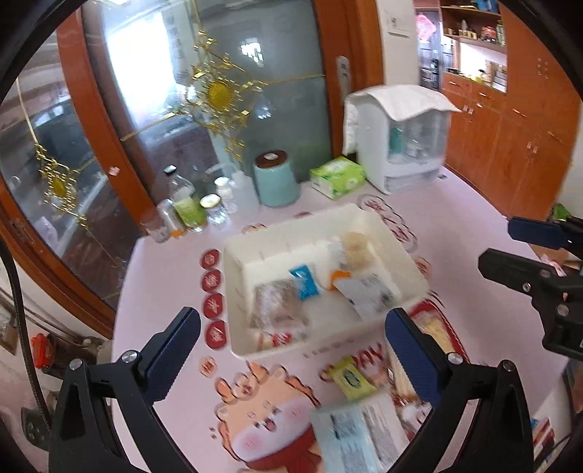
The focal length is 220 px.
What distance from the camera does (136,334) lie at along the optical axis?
411 mm

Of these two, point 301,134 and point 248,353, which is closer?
point 248,353

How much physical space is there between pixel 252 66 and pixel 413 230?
583 mm

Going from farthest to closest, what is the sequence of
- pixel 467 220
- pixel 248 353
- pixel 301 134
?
pixel 301 134, pixel 467 220, pixel 248 353

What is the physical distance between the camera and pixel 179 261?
0.55m

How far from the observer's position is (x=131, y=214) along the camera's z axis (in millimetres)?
578

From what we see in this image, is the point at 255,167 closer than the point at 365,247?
No

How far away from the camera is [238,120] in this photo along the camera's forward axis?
20.75 inches

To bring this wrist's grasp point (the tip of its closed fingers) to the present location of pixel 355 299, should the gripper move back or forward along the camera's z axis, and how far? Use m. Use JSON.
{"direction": "forward", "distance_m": 0.216}

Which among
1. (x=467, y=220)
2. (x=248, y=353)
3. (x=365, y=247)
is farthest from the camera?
(x=467, y=220)

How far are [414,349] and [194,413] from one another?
399 mm

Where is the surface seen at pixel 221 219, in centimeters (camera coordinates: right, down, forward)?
(-19.6, -7.7, 62.2)

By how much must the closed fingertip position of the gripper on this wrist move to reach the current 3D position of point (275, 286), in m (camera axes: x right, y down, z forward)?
(-0.026, 0.036, 0.263)

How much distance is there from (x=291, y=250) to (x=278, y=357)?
0.24 metres

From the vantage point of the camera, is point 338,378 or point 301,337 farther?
point 301,337

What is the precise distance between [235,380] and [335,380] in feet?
0.56

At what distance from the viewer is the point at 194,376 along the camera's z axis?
34.1 centimetres

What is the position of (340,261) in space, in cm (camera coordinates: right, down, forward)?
(10.2, 3.0, 44.2)

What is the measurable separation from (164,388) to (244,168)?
64.8 centimetres

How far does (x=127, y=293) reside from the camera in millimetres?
499

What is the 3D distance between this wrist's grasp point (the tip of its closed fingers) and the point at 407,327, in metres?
0.07

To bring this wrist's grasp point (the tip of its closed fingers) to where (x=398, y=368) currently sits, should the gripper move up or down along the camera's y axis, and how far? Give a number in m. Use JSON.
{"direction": "down", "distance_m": 0.146}

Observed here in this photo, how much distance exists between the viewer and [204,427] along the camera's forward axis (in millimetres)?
271

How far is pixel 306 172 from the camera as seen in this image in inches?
28.31

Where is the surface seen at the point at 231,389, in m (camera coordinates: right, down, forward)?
(-0.101, 0.247, 0.320)

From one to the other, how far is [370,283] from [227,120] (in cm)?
52.7

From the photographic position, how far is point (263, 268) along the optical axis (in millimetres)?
486
